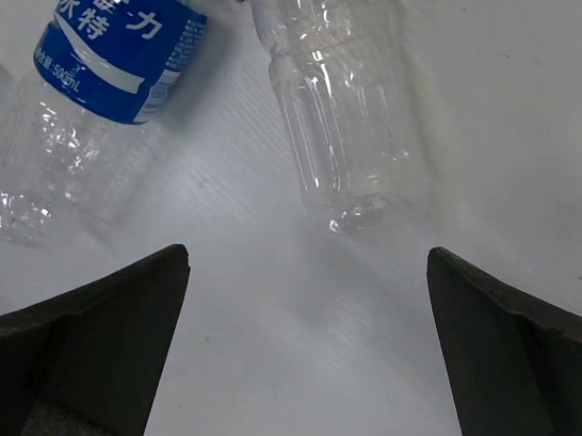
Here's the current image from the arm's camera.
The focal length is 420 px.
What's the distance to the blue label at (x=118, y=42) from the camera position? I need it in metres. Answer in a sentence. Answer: The depth is 0.194 meters.
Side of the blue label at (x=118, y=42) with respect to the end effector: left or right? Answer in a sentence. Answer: It's left for the blue label at (x=118, y=42).
